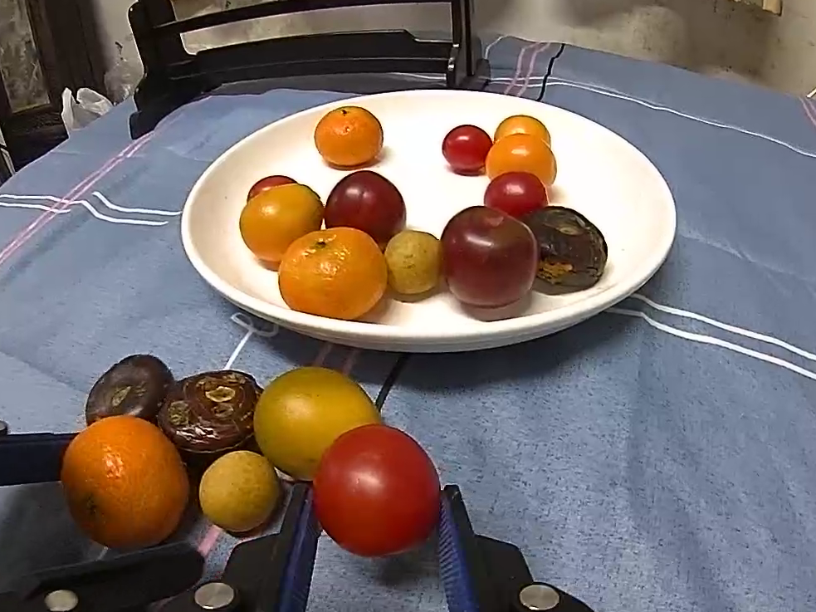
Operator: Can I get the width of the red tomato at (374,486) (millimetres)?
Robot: 29 mm
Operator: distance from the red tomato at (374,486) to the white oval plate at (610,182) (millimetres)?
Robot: 241 mm
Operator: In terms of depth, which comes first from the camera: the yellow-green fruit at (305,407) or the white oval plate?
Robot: the yellow-green fruit
